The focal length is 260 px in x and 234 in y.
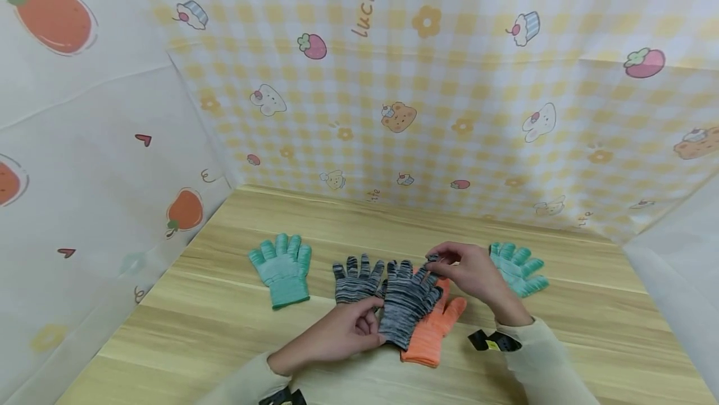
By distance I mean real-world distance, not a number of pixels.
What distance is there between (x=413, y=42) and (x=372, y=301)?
44.4cm

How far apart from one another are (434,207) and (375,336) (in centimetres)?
40.1

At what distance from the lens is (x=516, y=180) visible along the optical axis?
1.780 ft

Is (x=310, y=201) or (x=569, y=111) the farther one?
(x=310, y=201)

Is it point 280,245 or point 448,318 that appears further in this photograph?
point 280,245

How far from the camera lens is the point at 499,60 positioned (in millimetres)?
368

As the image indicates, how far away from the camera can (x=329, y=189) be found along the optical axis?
0.701 metres

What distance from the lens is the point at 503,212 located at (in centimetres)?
64.9

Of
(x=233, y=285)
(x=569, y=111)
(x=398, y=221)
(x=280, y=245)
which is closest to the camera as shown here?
(x=569, y=111)

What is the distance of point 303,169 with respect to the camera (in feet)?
2.153

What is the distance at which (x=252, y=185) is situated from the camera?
28.83 inches

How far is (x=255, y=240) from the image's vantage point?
0.599 metres

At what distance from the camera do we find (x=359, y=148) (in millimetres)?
580

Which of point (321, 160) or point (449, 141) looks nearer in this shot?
point (449, 141)

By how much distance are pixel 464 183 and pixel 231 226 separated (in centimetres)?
55.5

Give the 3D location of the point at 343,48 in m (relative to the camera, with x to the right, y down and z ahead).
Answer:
(-0.033, -0.272, 0.420)

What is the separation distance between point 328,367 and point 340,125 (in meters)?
0.486

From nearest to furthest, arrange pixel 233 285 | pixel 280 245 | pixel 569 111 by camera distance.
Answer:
1. pixel 569 111
2. pixel 233 285
3. pixel 280 245

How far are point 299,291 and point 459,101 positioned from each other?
0.475m

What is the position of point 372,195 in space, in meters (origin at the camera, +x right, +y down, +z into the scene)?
(0.022, -0.020, 0.695)

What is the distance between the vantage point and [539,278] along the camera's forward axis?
557 mm

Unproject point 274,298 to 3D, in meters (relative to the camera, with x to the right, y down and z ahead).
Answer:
(-0.171, 0.205, 0.502)

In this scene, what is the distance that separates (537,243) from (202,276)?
758mm
